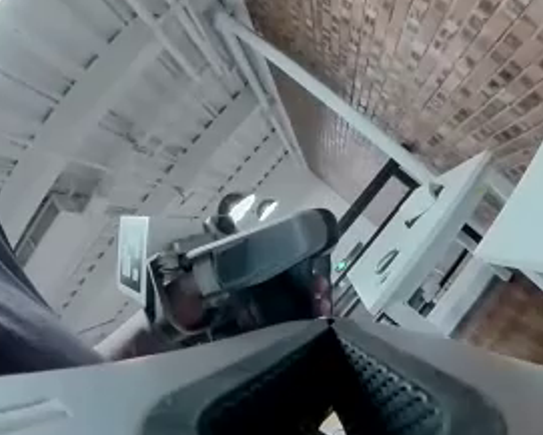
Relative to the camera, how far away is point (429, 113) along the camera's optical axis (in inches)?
49.47

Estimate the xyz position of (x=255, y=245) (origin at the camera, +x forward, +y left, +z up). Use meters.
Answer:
(0.186, 0.010, -0.017)

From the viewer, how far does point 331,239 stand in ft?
0.580

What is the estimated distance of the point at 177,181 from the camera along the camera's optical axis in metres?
3.569

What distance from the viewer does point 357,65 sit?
140.2 centimetres

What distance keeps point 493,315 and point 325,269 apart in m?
1.661

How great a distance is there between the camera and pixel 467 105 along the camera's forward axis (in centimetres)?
98.7

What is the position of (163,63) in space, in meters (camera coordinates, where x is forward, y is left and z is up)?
(2.390, 0.978, 1.284)

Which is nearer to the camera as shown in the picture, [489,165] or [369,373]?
[369,373]

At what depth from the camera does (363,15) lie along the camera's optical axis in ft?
3.308

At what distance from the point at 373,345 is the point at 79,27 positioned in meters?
2.378

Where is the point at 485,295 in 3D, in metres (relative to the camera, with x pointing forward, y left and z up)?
(1.525, -1.255, -0.519)

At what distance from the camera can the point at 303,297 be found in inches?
8.56

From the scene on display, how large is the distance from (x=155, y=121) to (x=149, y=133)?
0.127m

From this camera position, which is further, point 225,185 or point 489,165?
point 225,185

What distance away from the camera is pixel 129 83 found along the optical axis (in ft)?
6.454

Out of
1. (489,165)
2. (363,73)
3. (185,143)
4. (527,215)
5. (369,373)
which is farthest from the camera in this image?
(185,143)

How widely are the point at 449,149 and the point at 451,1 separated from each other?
2.977 ft

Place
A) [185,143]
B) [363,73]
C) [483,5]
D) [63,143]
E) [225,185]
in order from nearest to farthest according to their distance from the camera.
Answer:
[483,5], [363,73], [63,143], [185,143], [225,185]

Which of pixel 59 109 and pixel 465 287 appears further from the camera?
pixel 59 109

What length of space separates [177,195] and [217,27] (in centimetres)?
205.3

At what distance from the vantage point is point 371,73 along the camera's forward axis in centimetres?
136.1

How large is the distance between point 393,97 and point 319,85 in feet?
1.603
